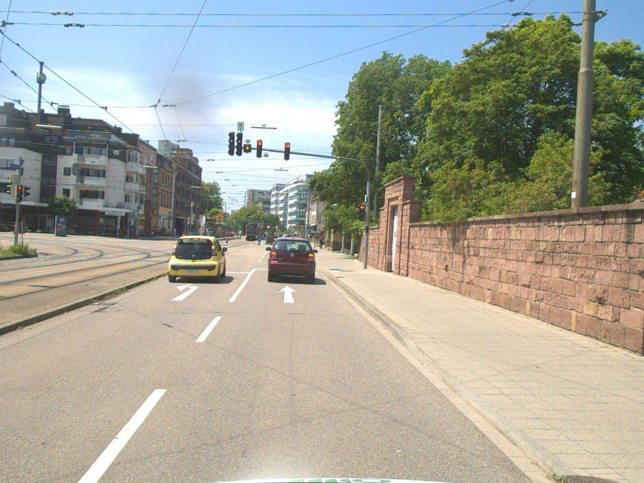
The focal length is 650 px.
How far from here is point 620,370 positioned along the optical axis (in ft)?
25.7

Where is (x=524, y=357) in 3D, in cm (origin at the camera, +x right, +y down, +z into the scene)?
(261, 142, 848)

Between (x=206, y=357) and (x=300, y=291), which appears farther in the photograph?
(x=300, y=291)

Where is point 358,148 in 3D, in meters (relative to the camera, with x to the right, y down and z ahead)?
(2.42, -5.82, 42.76)

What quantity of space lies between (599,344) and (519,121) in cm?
2679

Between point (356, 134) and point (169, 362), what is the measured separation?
38.3 meters

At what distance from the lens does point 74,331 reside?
10.2 m

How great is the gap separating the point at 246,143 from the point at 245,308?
19.8 meters

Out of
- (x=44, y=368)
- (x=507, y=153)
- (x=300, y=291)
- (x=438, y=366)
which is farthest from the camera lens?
(x=507, y=153)

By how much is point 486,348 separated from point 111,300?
9115 millimetres

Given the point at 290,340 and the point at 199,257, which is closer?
the point at 290,340

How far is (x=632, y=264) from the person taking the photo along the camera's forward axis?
921 cm

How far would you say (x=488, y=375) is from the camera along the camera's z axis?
739cm

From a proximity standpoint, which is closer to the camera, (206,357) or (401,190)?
(206,357)

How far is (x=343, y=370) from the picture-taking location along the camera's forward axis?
7.62 meters

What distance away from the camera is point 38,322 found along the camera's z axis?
1106 cm

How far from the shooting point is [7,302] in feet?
42.1

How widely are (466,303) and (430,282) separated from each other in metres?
6.69

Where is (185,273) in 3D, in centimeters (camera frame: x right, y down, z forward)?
(-431, 94, 2036)

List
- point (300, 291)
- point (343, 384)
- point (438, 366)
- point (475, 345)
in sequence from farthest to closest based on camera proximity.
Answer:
point (300, 291) → point (475, 345) → point (438, 366) → point (343, 384)

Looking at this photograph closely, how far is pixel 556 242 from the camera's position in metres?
11.7

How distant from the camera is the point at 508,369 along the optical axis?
7.76 meters

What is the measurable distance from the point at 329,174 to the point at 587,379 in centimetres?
3726
